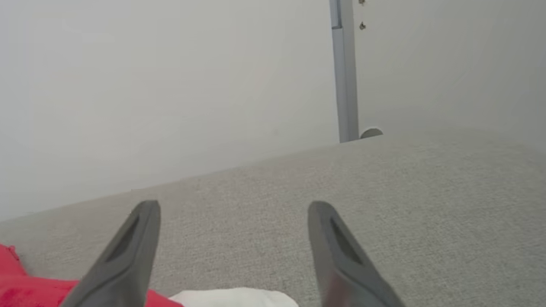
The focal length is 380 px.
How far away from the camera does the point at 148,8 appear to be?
48.3 centimetres

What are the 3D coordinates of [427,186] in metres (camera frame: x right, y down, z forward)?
(0.130, 0.028, 0.339)

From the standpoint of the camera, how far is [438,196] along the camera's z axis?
32.2cm

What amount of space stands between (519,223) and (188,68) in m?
0.418

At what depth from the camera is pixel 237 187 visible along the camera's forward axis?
14.73 inches

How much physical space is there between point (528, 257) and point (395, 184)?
0.364 ft

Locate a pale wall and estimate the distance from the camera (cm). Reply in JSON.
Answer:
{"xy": [46, 24], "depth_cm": 45.9}

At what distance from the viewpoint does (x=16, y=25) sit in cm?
45.0

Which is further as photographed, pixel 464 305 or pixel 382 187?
pixel 382 187

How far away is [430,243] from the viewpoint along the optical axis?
0.274 m

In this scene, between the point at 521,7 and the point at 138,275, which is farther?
the point at 521,7

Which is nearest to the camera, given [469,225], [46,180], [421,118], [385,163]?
[469,225]

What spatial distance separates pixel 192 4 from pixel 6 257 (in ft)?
1.230

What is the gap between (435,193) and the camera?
0.327m

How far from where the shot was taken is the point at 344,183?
0.353 meters

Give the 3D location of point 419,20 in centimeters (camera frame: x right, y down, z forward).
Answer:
(22.8, -20.8, 61.5)

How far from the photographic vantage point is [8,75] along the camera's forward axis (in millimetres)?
472

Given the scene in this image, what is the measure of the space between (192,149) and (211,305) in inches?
16.22
